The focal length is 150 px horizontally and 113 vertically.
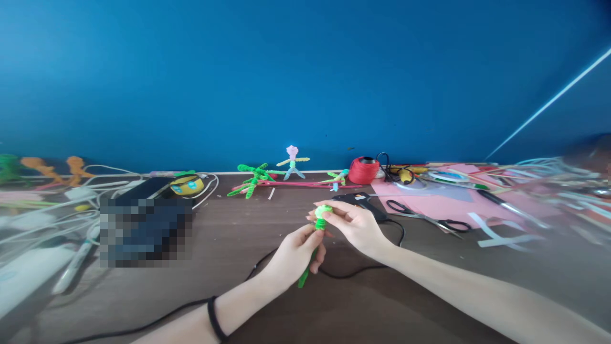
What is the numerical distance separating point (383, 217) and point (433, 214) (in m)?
0.124

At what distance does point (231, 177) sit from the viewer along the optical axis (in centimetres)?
47.0

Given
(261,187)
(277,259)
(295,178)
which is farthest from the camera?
(295,178)

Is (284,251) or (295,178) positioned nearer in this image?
(284,251)

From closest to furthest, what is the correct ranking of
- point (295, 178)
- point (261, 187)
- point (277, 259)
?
point (277, 259), point (261, 187), point (295, 178)

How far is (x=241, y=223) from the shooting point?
31.4 centimetres

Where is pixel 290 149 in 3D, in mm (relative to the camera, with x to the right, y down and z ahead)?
(-26, -86, 414)

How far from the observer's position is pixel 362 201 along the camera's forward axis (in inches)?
13.82

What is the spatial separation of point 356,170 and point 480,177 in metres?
0.369

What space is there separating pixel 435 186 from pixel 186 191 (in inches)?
25.54

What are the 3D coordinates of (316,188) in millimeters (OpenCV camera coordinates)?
(45, 56, 418)

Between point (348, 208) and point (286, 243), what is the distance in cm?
11.7

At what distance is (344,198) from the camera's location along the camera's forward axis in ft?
1.180

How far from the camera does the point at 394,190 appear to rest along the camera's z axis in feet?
1.340

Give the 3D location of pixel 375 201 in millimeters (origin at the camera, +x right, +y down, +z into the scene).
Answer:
(187, 93, 378)

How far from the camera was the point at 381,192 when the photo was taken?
404mm

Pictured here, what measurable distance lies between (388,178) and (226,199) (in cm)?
44.9

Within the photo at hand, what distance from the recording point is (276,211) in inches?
13.74

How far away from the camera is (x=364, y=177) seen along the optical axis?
1.365ft

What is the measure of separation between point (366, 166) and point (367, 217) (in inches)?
8.37

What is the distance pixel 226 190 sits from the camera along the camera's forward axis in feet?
1.355
